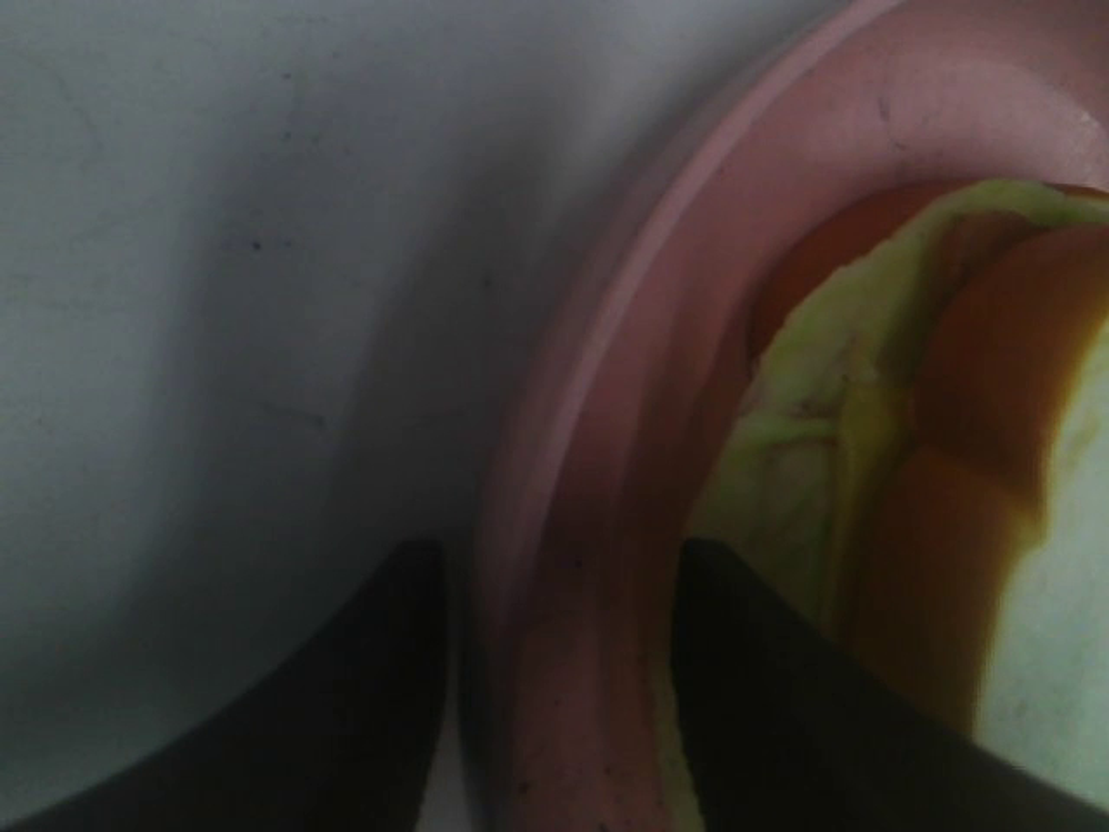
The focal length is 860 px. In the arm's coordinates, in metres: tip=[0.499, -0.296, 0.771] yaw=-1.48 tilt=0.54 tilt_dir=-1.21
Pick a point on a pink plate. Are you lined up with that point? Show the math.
Pink plate: at (910, 91)
Where the gripper would land: (555, 607)
Offset right in the picture ≈ 0.059 m
Offset up in the picture ≈ 0.072 m
Picture right, in the arm's axes = (cos(yaw), sin(yaw)) = (cos(-1.48), sin(-1.48)) = (0.091, -0.996)
Picture up, in the arm's axes = (-sin(yaw), cos(yaw)) = (0.996, 0.091)
Move = offset right · picture right + offset up · picture up = 0.059 · (0.091, -0.996) + 0.072 · (0.996, 0.091) = (0.077, -0.052) m
Goal = tip + move = (0.499, -0.296) + (0.077, -0.052) = (0.576, -0.348) m
Distance to move = √(0.077² + (-0.052)²) = 0.093 m
Lined up (within 0.02 m)? 0.093 ≥ 0.02, so no
